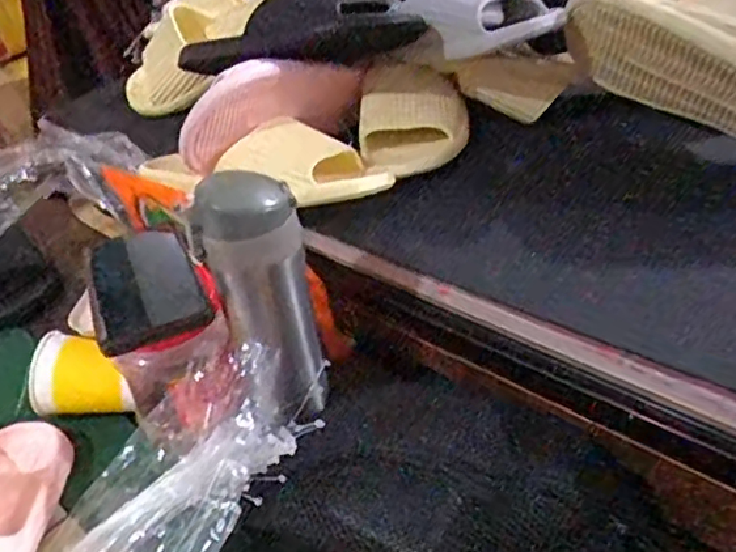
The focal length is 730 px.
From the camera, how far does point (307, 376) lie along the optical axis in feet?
1.837

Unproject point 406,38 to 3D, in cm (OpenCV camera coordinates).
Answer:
(3.6, -21.9, 67.4)

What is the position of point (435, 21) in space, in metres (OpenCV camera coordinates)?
(0.061, -0.229, 0.657)

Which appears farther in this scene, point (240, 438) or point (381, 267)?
point (381, 267)

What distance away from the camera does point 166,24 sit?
825 millimetres

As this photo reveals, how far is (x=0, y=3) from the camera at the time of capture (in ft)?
6.402

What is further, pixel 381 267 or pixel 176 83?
pixel 176 83

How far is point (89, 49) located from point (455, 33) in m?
1.013

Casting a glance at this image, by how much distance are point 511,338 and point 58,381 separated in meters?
0.379

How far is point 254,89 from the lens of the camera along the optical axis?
0.624m

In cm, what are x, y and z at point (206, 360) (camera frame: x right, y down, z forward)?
(-11.4, 6.0, 51.5)

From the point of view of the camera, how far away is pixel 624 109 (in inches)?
25.69

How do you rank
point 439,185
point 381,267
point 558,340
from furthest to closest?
point 439,185 → point 381,267 → point 558,340

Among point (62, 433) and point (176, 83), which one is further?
point (176, 83)

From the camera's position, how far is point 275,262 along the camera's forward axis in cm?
48.4

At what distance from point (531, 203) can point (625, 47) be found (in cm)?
18.4

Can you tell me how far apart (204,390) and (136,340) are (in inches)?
2.45

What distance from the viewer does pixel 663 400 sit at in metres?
0.448

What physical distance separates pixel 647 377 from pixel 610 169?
299 millimetres

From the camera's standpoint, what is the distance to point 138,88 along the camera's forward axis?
0.870 meters

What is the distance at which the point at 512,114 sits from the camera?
2.397 feet

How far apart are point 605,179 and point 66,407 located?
533mm

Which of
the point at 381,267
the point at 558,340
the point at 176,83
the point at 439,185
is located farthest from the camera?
the point at 176,83
